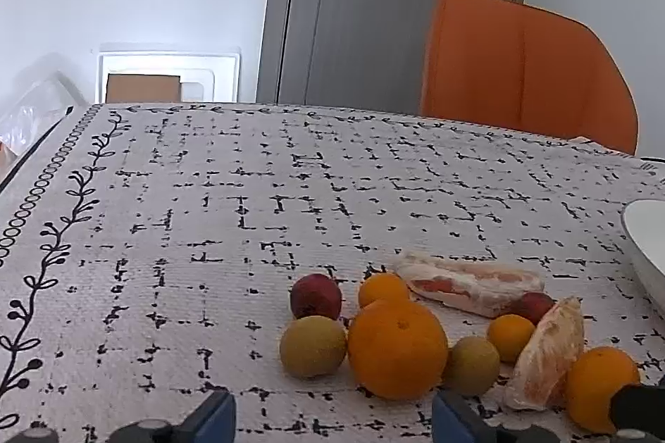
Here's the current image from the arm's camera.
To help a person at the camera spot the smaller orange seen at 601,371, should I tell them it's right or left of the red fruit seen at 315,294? Right
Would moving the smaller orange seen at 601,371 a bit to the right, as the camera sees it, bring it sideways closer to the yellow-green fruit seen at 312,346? No
